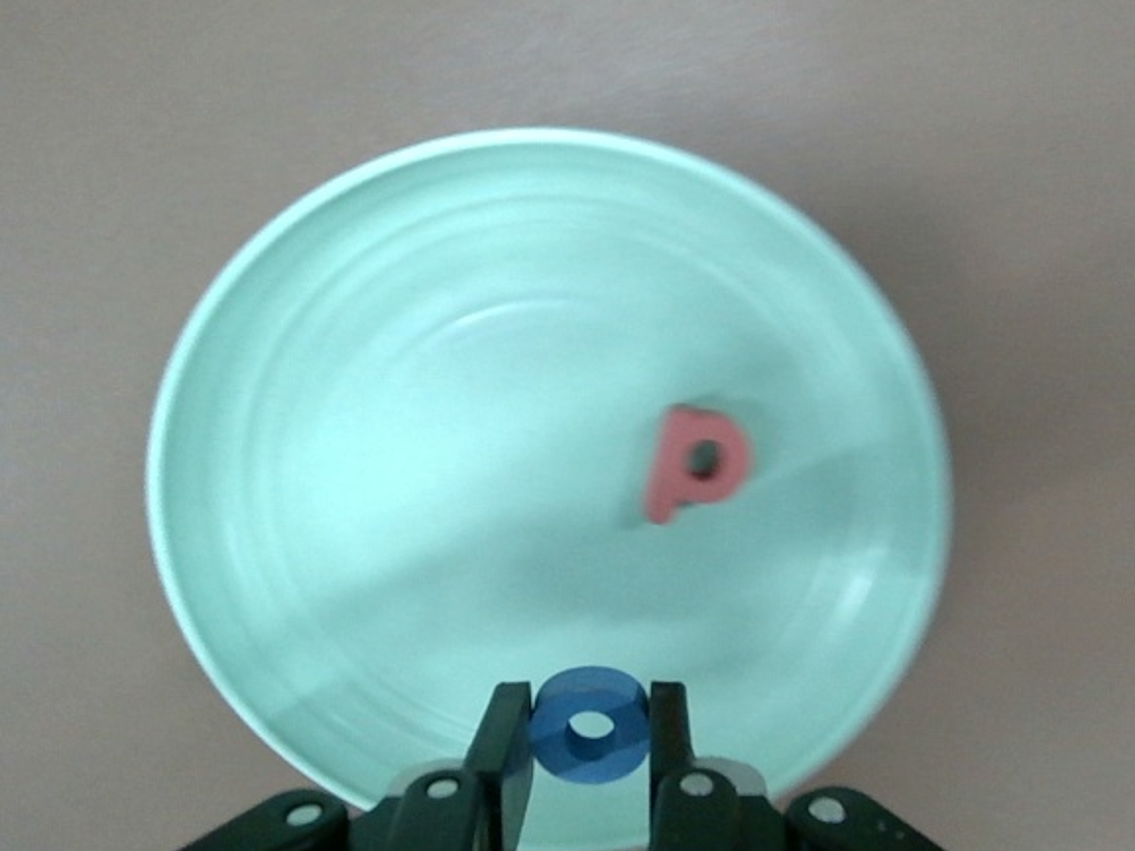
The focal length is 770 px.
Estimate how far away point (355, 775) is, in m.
0.212
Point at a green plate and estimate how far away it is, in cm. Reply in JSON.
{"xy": [317, 411], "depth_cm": 19.6}
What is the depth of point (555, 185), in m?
0.174
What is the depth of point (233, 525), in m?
0.196
